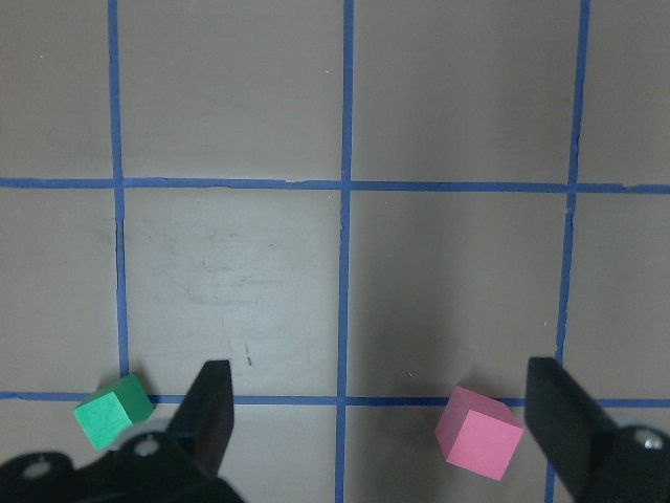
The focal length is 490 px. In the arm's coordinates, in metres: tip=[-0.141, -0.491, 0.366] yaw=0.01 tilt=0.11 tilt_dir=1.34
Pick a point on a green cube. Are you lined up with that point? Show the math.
Green cube: at (119, 406)
Where the gripper would land: (353, 253)
Error right in the image ≈ -0.233 m
Error up in the image ≈ -0.144 m
Image right, in the arm's axes = (cos(yaw), sin(yaw)) = (cos(0.01), sin(0.01)) = (1.000, 0.010)
Image up, in the arm's axes = (-sin(yaw), cos(yaw)) = (-0.010, 1.000)
Move = error right · image right + error up · image up = -0.233 · (1.000, 0.010) + (-0.144) · (-0.010, 1.000) = (-0.232, -0.146) m
Target = tip + move = (-0.141, -0.491) + (-0.232, -0.146) = (-0.373, -0.637) m
Distance to move = √((-0.232)² + (-0.146)²) = 0.274 m
Lined up (within 0.02 m)? 0.274 ≥ 0.02, so no
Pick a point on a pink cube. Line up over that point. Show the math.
Pink cube: at (477, 432)
Where the gripper would land: (353, 253)
Error right in the image ≈ 0.119 m
Error up in the image ≈ -0.171 m
Image right, in the arm's axes = (cos(yaw), sin(yaw)) = (cos(0.01), sin(0.01)) = (1.000, 0.010)
Image up, in the arm's axes = (-sin(yaw), cos(yaw)) = (-0.010, 1.000)
Move = error right · image right + error up · image up = 0.119 · (1.000, 0.010) + (-0.171) · (-0.010, 1.000) = (0.121, -0.170) m
Target = tip + move = (-0.141, -0.491) + (0.121, -0.170) = (-0.020, -0.661) m
Distance to move = √(0.121² + (-0.170)²) = 0.209 m
Lined up before the move (within 0.02 m)? 0.209 ≥ 0.02, so no
